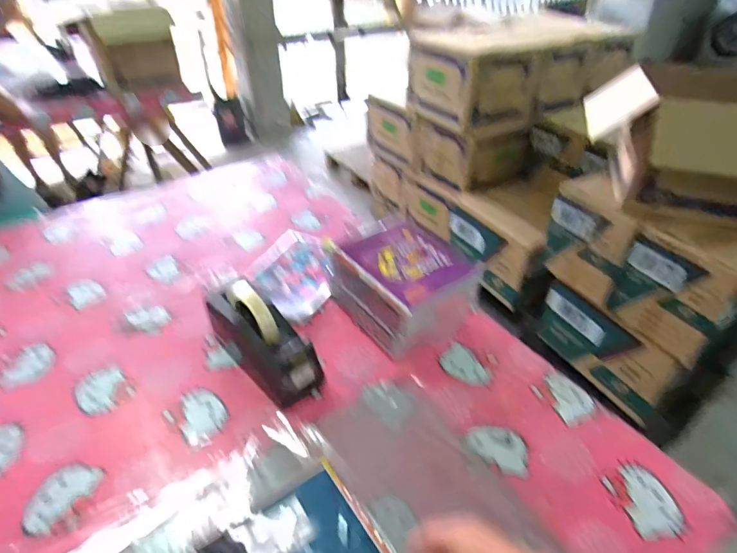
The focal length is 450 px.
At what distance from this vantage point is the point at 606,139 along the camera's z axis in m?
1.474

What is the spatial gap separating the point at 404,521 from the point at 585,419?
0.287 meters

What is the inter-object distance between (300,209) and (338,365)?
470 mm

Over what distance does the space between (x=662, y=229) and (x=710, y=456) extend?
2.311ft

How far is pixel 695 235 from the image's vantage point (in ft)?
3.722

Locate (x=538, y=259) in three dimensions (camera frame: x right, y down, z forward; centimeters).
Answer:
(60.7, -6.1, 160.2)

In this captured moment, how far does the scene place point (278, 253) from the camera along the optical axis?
911 mm

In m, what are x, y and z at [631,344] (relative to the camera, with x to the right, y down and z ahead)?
(0.773, 0.200, 1.322)

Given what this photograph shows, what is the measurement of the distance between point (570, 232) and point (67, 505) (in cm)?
137.4

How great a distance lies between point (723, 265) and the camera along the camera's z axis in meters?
1.044

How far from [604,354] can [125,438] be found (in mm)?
1357

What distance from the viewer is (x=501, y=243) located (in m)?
1.772

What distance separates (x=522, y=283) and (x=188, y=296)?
1272mm

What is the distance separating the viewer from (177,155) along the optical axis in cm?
213.7

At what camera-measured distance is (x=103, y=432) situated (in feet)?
1.992

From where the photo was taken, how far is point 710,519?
1.678 feet

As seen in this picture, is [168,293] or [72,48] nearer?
[168,293]

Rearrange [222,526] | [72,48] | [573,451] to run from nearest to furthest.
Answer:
1. [222,526]
2. [573,451]
3. [72,48]

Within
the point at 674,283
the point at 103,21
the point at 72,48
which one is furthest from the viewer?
the point at 72,48

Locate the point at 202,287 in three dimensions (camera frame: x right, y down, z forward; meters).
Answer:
(-0.311, 0.020, 0.841)

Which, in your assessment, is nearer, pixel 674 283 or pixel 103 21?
pixel 674 283

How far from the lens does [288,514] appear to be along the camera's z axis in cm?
46.8

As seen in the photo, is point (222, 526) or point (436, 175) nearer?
point (222, 526)
